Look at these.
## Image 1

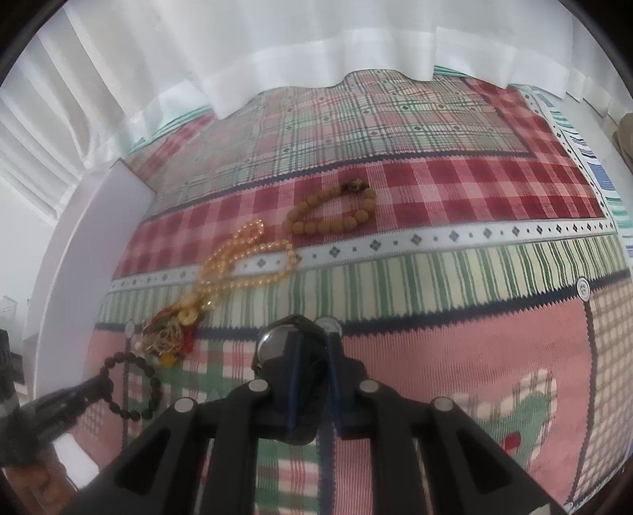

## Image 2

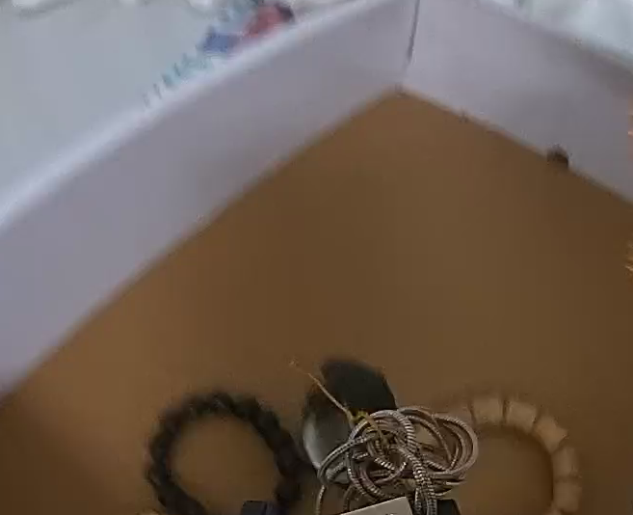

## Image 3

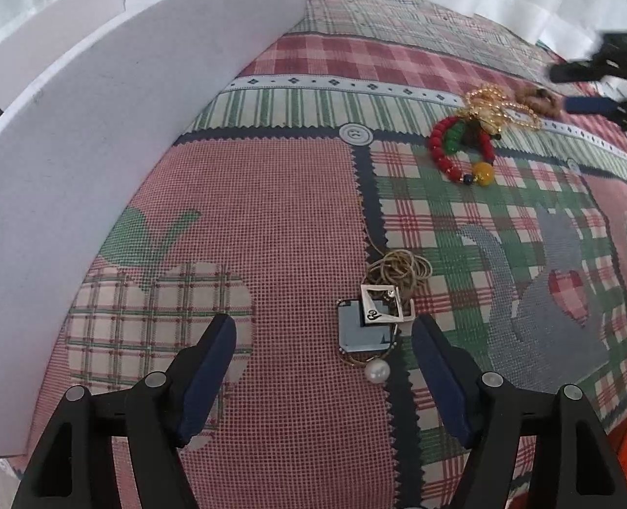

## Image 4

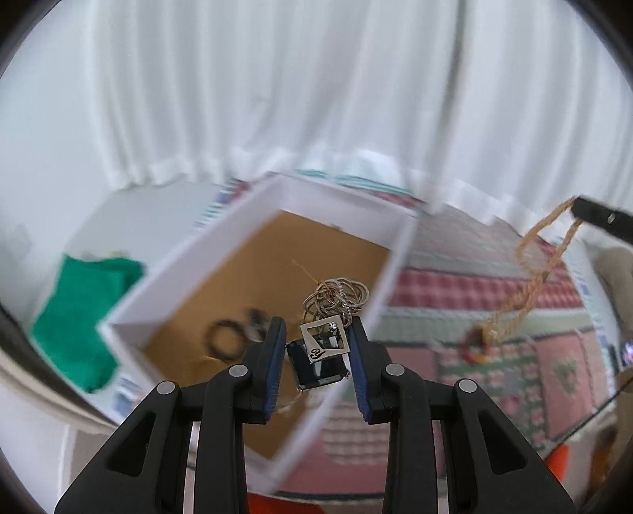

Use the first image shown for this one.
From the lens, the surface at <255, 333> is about 18.5 cm away.
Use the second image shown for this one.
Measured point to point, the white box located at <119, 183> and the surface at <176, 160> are 3.9 cm apart.
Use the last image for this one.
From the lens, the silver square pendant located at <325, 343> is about 11.0 cm away.
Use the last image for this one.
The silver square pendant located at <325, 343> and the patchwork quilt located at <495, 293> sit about 48.8 cm from each other.
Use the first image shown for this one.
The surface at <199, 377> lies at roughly 18.3 cm from the camera.
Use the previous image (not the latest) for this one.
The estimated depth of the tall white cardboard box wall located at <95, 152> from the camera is 11.3 cm.
